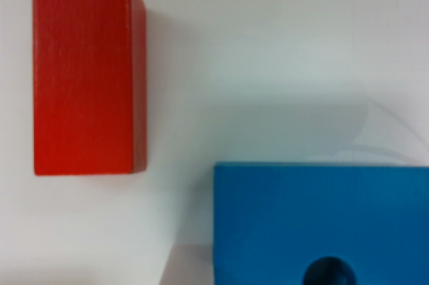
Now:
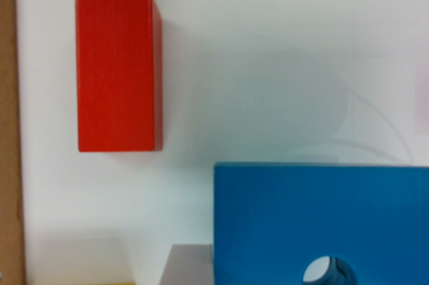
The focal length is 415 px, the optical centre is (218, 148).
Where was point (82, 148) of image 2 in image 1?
[38, 171]
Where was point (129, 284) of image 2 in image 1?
out of view
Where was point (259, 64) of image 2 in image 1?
[265, 65]
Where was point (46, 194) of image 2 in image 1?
[0, 226]
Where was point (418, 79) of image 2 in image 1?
out of view
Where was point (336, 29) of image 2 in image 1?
[357, 23]
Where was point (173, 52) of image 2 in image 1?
[159, 50]
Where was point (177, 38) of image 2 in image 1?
[164, 34]
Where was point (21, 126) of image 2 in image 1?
out of view
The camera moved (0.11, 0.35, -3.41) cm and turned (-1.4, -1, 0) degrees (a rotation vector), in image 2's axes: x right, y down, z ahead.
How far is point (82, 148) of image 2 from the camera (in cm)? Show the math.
Same point in image 1: (38, 171)
Lens distortion: small
Without the rotation = (38, 171) rotated by (1.4, 1, 0) degrees = (47, 161)
Parallax in x = 47 - 82 = -35 px
Pixels from centre = 47 - 218 = -171 px
Depth = (focal length × move right - pixels from centre × move ahead) / parallax = (415 × 0.11 - (-171) × (-3.41)) / (-35) = (45.65 - 583.11) / (-35) = -537.46 / (-35) = 15.4 cm
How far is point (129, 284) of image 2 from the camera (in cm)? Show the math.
Same point in image 1: out of view, so can't triangulate
Depth by eye ≈ 18.4 cm
